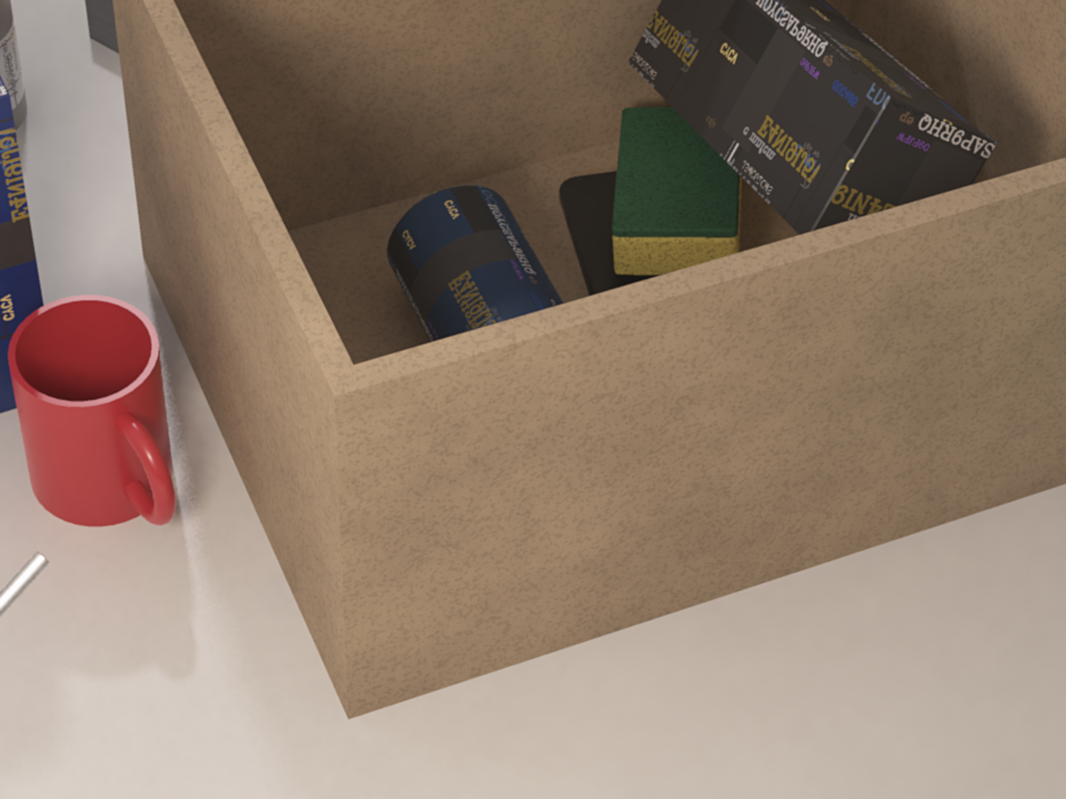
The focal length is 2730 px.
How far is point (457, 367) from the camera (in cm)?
105.1
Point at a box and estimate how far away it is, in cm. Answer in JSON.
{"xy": [807, 107], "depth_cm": 123.0}
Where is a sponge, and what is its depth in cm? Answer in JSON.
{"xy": [671, 196], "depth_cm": 135.1}
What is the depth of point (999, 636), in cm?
124.1
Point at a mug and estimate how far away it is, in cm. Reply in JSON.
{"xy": [100, 438], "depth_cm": 121.9}
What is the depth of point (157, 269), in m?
1.346
